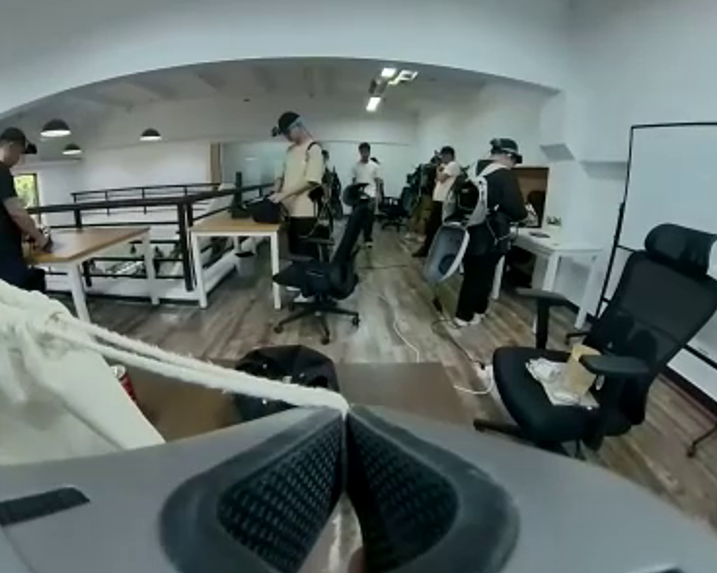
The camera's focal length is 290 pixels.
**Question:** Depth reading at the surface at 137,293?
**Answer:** About 8.1 ft

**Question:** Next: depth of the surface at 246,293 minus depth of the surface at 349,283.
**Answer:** About 2.3 ft

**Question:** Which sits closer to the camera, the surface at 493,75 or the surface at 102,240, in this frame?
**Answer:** The surface at 102,240

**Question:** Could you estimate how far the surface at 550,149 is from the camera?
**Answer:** About 7.9 ft

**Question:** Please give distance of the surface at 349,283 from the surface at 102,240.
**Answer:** About 6.2 ft

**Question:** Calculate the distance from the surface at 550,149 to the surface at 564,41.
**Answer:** About 3.5 ft

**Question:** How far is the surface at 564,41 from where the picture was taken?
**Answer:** About 6.2 ft

